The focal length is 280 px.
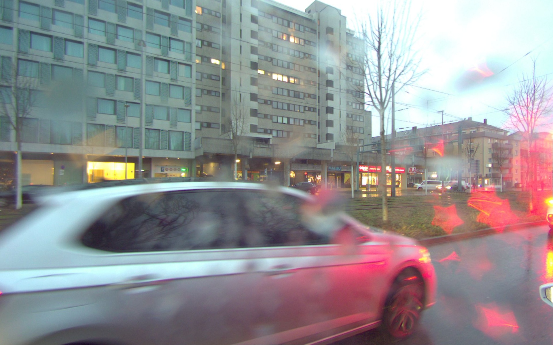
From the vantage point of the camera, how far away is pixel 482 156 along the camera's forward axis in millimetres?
79965

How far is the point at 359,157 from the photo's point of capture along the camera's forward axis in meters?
50.3

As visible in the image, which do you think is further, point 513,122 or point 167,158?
point 167,158

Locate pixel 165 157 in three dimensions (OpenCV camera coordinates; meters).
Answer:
(-14.74, -2.16, 36.98)

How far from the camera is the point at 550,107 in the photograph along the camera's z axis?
41.6 feet

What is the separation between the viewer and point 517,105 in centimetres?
1276

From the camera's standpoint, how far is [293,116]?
59.0 meters

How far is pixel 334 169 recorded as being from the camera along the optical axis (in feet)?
186

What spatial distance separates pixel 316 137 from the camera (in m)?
61.9

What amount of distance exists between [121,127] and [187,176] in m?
9.57

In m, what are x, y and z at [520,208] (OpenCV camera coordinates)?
(11.19, 1.50, 13.12)

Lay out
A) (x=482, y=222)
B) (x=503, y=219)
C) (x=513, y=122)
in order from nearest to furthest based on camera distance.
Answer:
(x=482, y=222)
(x=503, y=219)
(x=513, y=122)

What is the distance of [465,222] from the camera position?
27.0 feet

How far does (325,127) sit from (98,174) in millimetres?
42494

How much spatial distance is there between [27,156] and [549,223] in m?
40.9

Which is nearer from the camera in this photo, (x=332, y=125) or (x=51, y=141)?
(x=51, y=141)

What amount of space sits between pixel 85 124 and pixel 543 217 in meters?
37.0

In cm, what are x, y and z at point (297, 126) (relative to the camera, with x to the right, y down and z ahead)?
(392, -965, 5925)

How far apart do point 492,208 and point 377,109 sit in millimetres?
8689

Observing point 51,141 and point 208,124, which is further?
point 208,124

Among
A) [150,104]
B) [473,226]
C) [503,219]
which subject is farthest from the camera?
[150,104]

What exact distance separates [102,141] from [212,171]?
22947 mm

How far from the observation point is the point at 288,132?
58.4 meters
